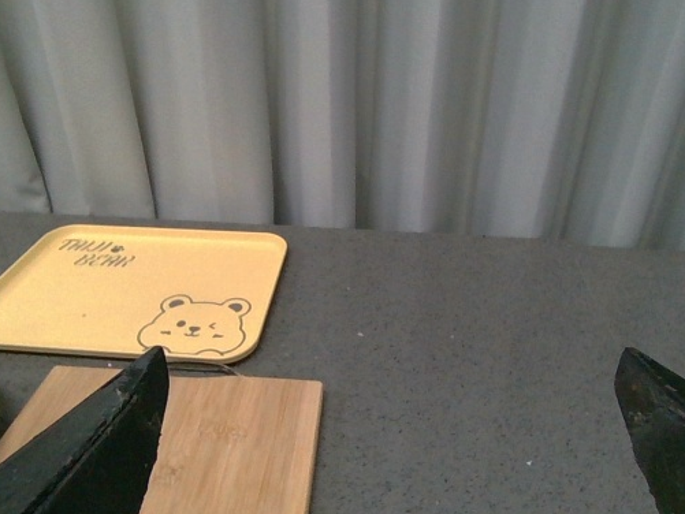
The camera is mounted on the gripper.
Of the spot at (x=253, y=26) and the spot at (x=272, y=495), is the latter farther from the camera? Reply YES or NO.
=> NO.
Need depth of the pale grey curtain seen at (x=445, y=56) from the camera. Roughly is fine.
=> 0.61 metres.
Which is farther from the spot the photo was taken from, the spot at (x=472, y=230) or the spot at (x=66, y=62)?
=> The spot at (x=472, y=230).
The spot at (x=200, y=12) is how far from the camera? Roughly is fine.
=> 0.57 metres.
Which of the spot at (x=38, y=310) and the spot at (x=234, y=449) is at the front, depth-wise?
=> The spot at (x=234, y=449).
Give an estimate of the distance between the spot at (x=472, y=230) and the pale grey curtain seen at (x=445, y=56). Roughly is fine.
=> 0.25 metres.
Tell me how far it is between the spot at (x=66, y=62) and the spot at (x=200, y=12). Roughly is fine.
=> 0.17 metres.
